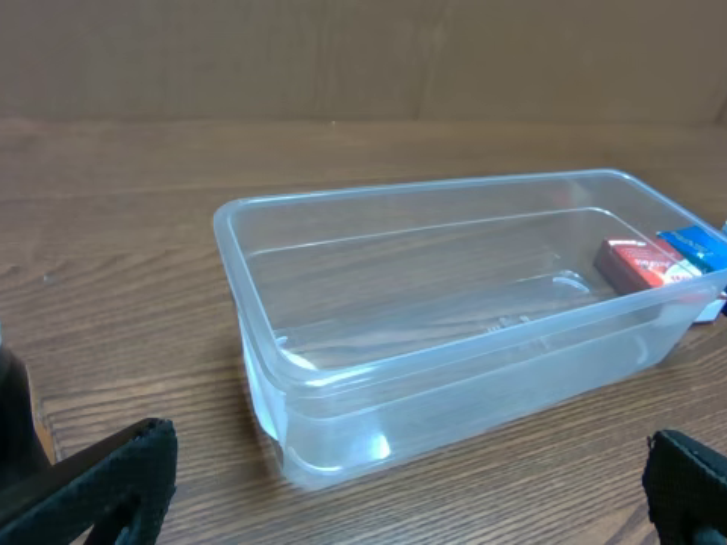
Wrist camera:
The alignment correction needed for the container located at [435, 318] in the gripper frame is 2cm right and 12cm down.
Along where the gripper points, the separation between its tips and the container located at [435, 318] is 24cm.
